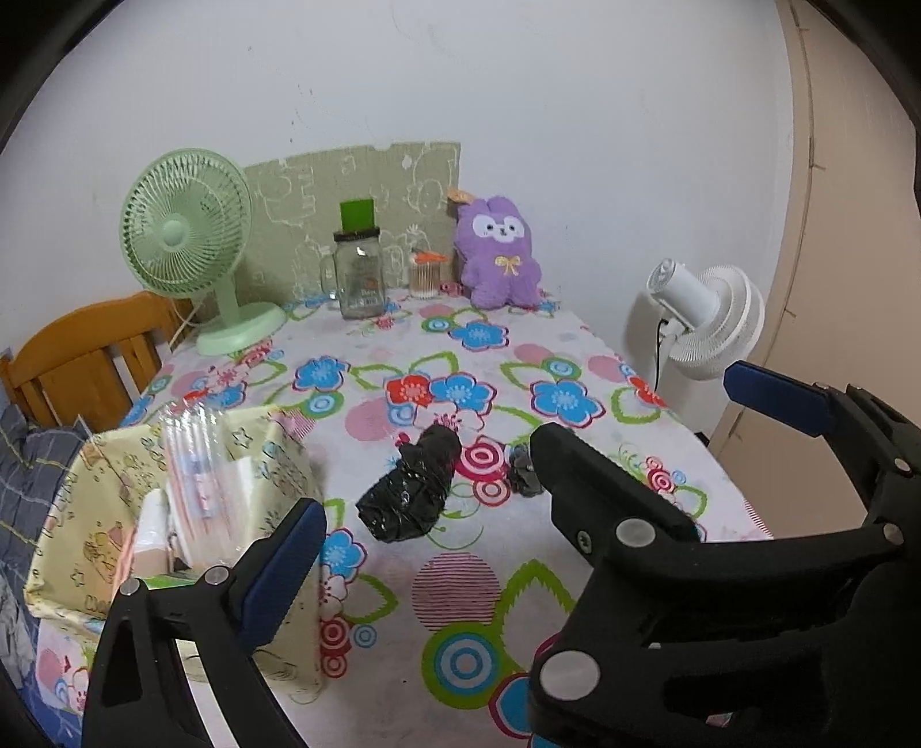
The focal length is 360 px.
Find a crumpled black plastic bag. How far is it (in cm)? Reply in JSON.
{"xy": [412, 495], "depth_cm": 23.5}
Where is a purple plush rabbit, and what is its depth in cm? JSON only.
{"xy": [501, 254], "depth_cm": 53.9}
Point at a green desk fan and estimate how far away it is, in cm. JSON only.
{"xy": [185, 231], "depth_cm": 30.2}
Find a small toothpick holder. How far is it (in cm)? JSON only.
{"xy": [426, 277], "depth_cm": 58.1}
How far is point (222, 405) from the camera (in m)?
0.357
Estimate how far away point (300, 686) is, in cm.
12.4
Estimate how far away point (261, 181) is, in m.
0.467
